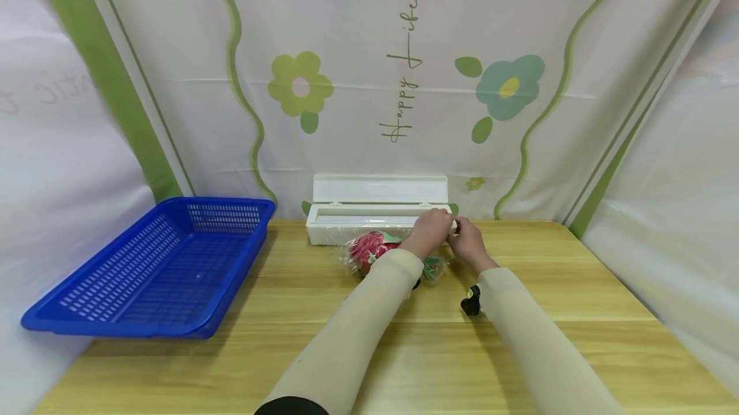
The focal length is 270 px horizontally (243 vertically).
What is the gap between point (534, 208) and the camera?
0.73 m

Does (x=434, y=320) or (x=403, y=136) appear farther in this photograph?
(x=403, y=136)

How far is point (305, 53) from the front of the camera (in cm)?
49.3

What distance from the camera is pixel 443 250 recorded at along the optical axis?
2.089 ft

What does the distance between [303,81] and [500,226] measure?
2.072 ft

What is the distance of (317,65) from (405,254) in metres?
0.42

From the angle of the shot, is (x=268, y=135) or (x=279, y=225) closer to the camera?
(x=268, y=135)

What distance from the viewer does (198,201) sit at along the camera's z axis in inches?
25.09

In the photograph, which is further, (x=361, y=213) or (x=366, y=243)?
(x=361, y=213)

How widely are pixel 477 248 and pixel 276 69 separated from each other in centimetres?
54.7

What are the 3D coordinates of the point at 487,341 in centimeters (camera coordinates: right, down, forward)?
(20.1, 25.4, 45.9)

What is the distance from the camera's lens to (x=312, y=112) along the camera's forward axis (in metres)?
0.57

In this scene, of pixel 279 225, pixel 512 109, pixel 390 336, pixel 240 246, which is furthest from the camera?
pixel 279 225

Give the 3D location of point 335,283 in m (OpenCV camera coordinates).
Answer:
(-0.072, 0.174, 0.554)

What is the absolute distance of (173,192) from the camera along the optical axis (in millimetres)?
643

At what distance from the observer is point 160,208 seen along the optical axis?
59.5 cm

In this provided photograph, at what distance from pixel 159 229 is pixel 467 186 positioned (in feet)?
2.42

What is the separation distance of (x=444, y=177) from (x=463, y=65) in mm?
275

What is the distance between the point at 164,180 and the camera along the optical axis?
2.012 ft

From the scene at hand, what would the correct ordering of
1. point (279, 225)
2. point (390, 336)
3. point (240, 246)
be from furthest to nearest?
point (279, 225) > point (240, 246) > point (390, 336)

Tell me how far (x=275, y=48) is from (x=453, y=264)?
0.60 meters

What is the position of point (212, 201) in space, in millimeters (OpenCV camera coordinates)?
(-371, -18, 632)

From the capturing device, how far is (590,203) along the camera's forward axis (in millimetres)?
662
